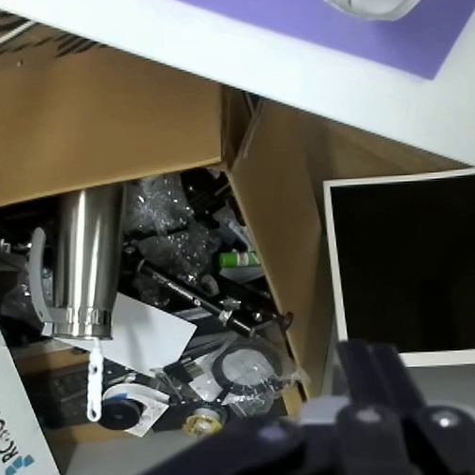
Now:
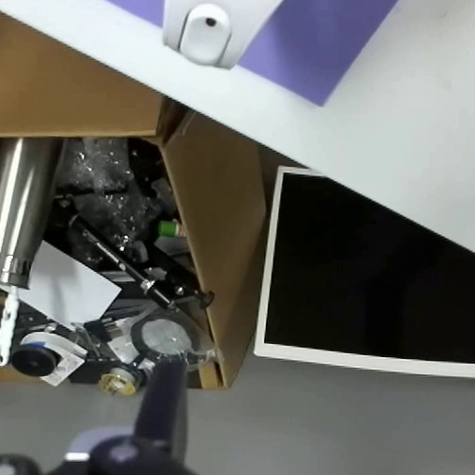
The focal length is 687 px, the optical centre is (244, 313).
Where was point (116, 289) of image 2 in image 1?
[192, 327]
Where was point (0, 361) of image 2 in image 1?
[93, 416]
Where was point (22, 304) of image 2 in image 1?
[104, 357]
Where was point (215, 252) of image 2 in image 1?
[285, 271]
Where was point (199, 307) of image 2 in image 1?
[278, 331]
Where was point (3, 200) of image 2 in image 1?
[75, 254]
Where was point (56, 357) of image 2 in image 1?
[140, 406]
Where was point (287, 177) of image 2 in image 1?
[334, 191]
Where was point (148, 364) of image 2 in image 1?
[233, 399]
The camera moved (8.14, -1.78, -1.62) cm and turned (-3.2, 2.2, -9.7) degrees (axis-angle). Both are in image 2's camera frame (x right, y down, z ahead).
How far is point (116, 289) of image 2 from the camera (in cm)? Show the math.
Match in image 1: (192, 327)
Lens distortion: small
With the camera's turn undone = (192, 327) rotated by (3.2, -2.2, 9.7) degrees = (167, 278)
Disparity in x = 167 - 116 = 51 px
Pixels from centre = 167 - 244 = -77 px
Depth = (focal length * move right - pixels from centre * move ahead) / disparity = (687 * 8.14 - (-77) * (-1.62)) / 51 = (5592.18 - 124.74) / 51 = 5467.44 / 51 = 107.2 cm
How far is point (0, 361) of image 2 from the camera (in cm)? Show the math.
Match in image 1: (93, 416)
Lens distortion: small
With the camera's turn undone = (93, 416) rotated by (3.2, -2.2, 9.7) degrees = (54, 349)
Disparity in x = 54 - 0 = 54 px
Pixels from centre = 54 - 244 = -190 px
Depth = (focal length * move right - pixels from centre * move ahead) / disparity = (687 * 8.14 - (-190) * (-1.62)) / 54 = (5592.18 - 307.8) / 54 = 5284.38 / 54 = 97.9 cm
